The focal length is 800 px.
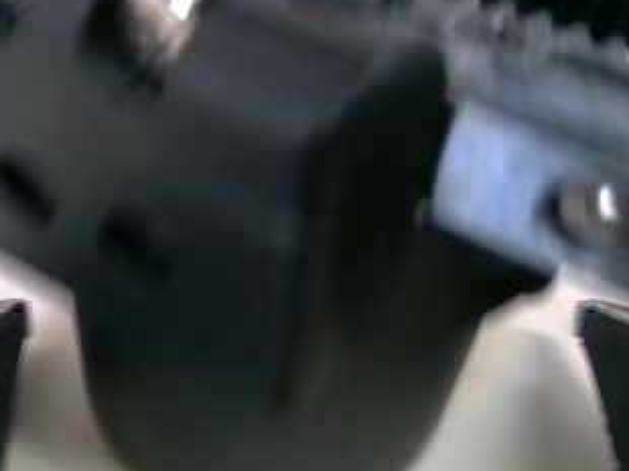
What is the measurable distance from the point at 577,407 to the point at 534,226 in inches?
2.37

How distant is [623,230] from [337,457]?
1.54 inches

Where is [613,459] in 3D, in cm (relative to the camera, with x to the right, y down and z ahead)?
(3.7, 2.8, 10.1)

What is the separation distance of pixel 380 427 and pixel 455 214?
1.20 inches

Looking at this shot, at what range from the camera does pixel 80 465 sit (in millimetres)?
92

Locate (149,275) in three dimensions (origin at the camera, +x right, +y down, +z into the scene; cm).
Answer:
(-1.2, 0.3, 5.9)

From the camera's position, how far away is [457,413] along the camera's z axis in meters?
0.104

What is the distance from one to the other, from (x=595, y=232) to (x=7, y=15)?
0.041 metres

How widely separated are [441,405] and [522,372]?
2.1 cm

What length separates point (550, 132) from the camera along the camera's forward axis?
0.052 metres

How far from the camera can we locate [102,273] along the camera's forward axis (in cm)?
6.1

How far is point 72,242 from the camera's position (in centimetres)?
6.0

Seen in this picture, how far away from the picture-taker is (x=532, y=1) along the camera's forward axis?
0.069m

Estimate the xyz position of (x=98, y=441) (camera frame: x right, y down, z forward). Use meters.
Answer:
(-0.026, 0.025, 0.094)

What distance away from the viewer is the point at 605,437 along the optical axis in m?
0.104

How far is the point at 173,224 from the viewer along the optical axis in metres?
0.054

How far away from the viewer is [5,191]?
6.0 centimetres
